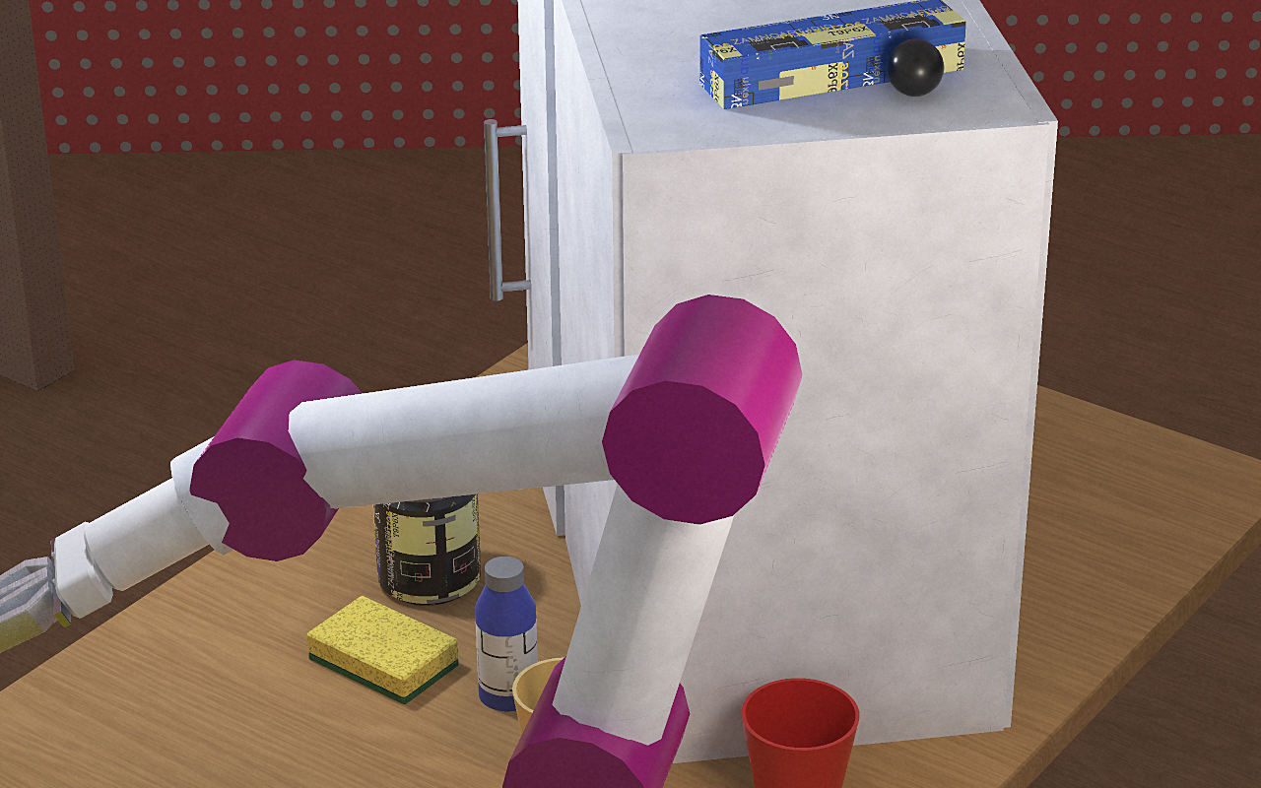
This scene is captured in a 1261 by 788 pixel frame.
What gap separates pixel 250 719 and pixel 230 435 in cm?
37.4

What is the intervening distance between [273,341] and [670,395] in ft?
9.600

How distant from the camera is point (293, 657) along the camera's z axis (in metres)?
2.297

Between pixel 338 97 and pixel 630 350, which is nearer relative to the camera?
pixel 630 350

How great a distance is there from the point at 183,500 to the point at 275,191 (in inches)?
121.07

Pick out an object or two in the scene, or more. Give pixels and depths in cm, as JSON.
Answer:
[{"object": "bottle", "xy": [503, 631], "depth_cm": 219.4}, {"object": "sponge", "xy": [383, 649], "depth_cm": 226.0}]

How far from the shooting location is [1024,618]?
2.337m

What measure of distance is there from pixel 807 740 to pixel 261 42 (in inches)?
122.10

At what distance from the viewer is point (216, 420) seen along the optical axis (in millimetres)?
4326

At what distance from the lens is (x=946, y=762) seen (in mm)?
2175

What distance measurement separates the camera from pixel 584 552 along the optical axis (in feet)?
7.522

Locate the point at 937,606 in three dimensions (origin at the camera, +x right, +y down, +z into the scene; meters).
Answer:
(0.231, 0.160, 2.137)

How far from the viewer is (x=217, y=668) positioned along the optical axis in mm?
2285

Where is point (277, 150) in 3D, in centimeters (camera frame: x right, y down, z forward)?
(-63.7, -44.0, 512.6)

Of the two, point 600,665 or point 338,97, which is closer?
point 600,665

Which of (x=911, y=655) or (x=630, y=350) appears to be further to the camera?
(x=911, y=655)

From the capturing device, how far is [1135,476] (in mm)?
2521

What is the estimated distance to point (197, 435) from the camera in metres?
4.287
